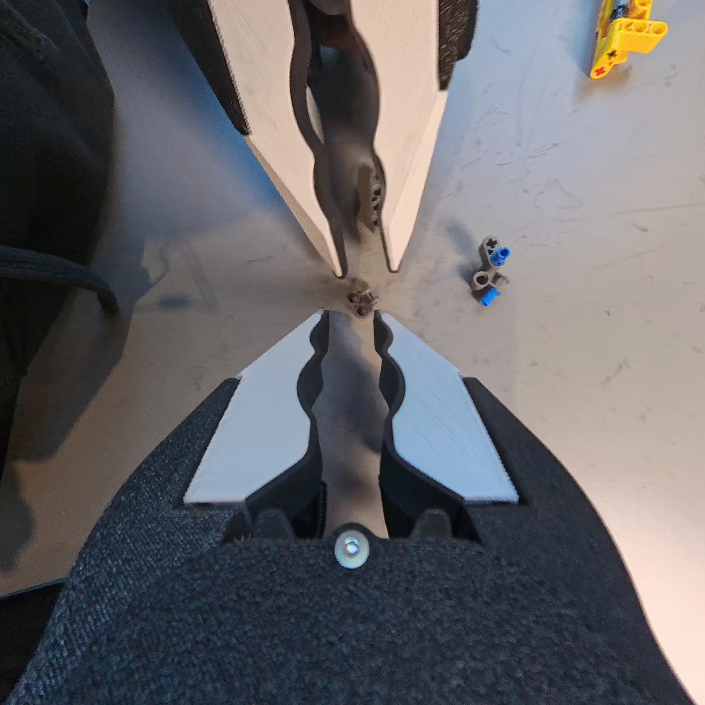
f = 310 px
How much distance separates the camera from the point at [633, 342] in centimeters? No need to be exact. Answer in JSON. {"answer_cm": 15}
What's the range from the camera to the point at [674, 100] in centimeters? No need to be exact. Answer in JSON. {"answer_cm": 15}
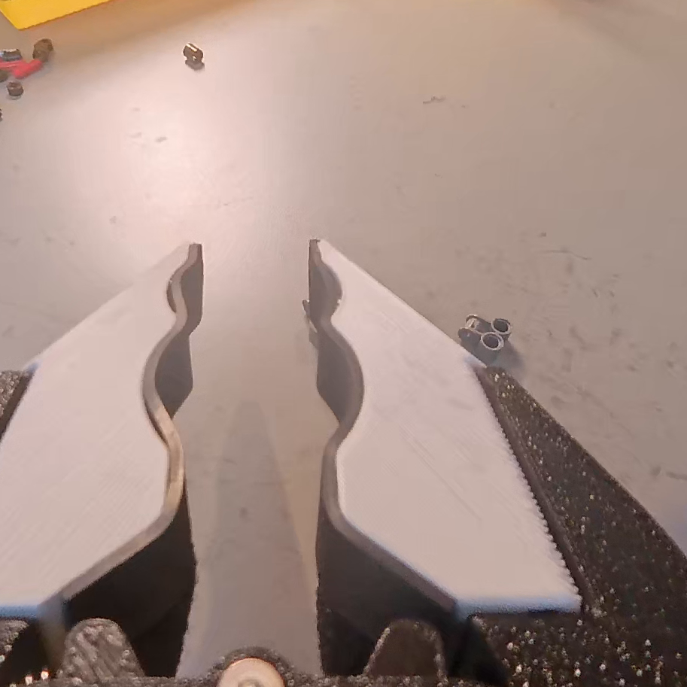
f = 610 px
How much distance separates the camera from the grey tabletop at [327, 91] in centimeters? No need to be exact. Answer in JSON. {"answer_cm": 30}
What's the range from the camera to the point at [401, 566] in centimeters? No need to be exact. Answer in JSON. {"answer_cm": 7}
